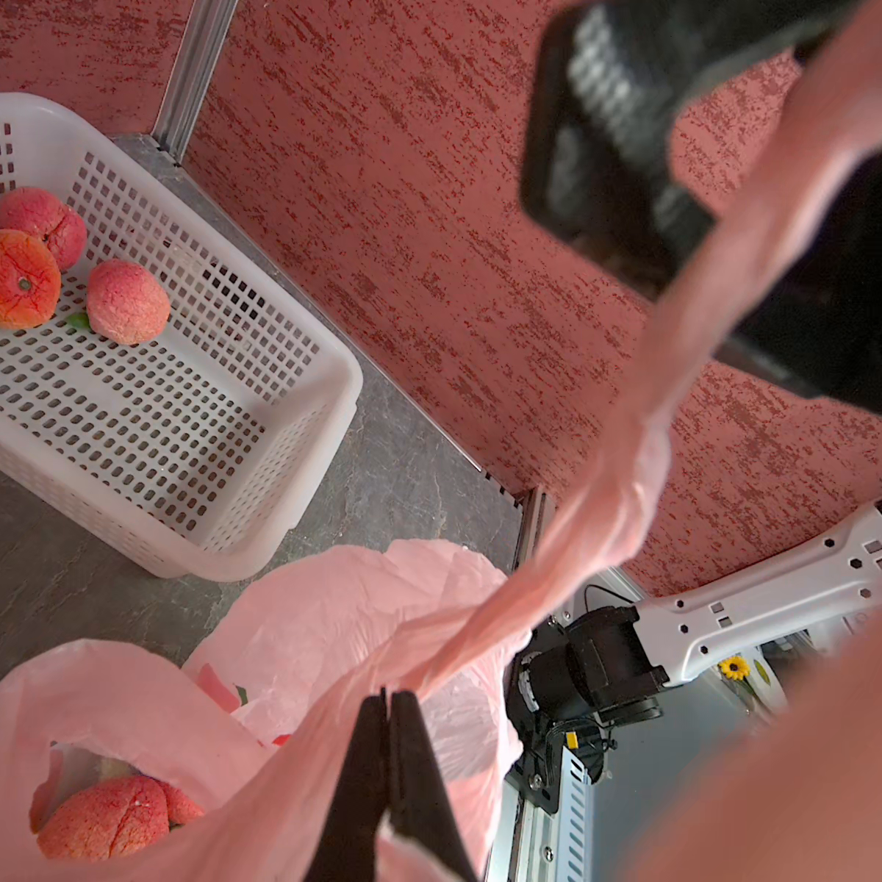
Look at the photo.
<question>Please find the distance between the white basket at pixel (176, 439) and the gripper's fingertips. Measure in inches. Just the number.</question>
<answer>15.1</answer>
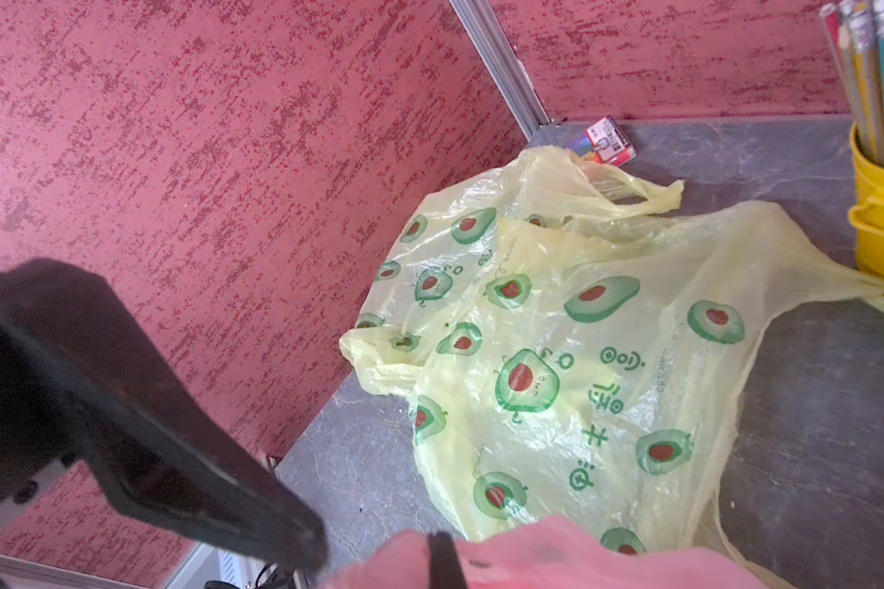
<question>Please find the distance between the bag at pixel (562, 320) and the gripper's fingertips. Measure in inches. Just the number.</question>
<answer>13.9</answer>
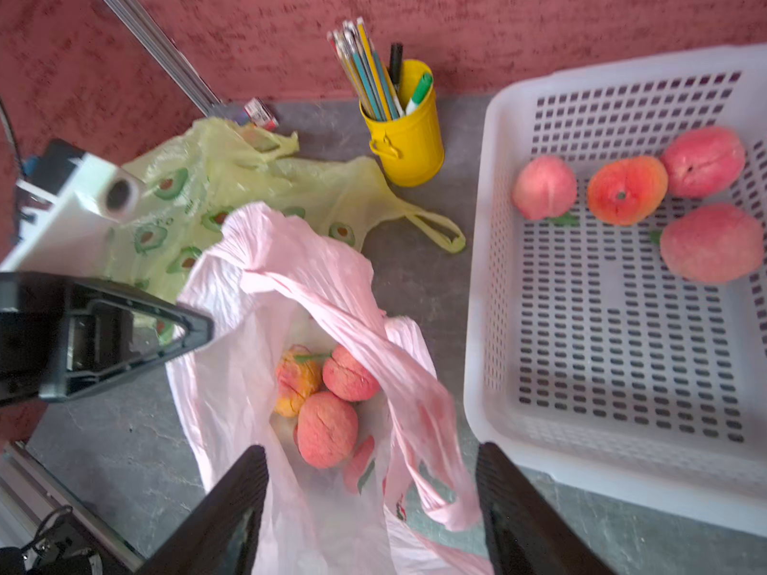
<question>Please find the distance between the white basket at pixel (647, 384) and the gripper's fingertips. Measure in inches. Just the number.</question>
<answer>13.2</answer>
